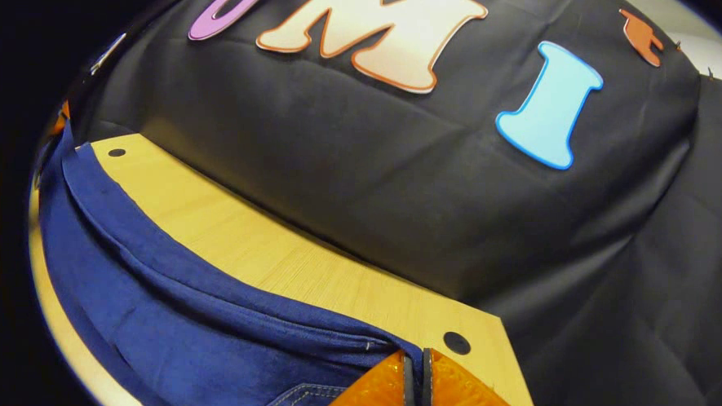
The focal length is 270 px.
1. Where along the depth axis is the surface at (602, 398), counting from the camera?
About 240 millimetres from the camera.
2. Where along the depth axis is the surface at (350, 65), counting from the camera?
About 396 millimetres from the camera.
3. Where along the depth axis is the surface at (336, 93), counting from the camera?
About 412 millimetres from the camera.
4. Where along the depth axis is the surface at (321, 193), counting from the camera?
About 441 millimetres from the camera.
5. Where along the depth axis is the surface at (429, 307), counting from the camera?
About 431 millimetres from the camera.
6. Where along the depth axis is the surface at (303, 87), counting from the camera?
About 431 millimetres from the camera.
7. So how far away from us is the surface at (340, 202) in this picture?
The surface at (340, 202) sits about 433 millimetres away.
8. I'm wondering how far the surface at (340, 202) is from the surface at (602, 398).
Just about 846 millimetres.
